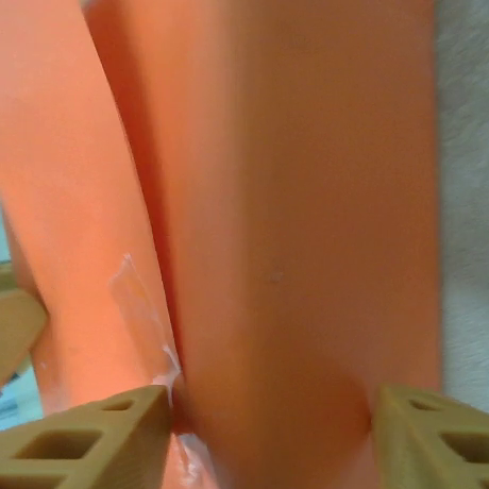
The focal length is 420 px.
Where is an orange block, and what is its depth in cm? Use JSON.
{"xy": [277, 116], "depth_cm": 8.0}
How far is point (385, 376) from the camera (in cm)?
10.3
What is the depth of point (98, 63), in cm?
10.0
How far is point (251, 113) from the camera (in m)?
0.08
